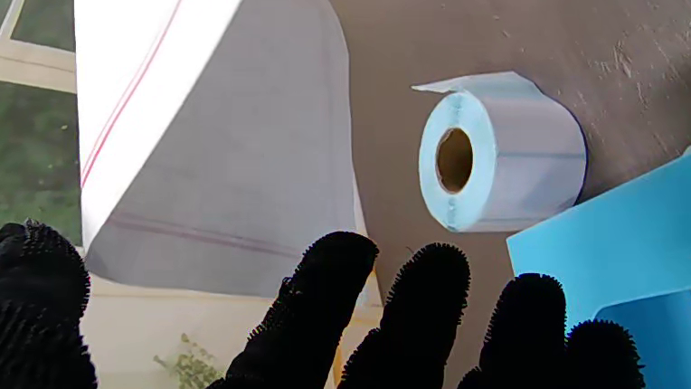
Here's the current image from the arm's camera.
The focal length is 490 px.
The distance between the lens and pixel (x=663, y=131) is 24.9 centimetres.
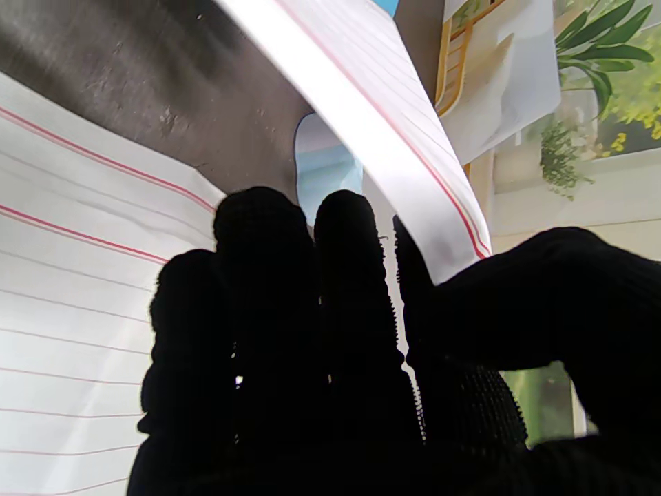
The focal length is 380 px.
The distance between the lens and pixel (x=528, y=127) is 50.8 centimetres.
